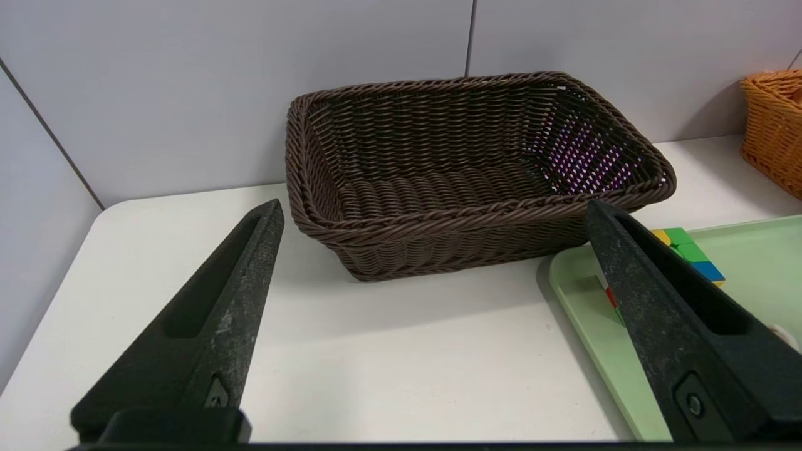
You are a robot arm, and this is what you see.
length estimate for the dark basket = 29.5 cm
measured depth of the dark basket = 46.1 cm
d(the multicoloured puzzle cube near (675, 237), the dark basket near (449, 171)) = 22.6 cm
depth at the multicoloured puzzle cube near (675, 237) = 31.9 cm
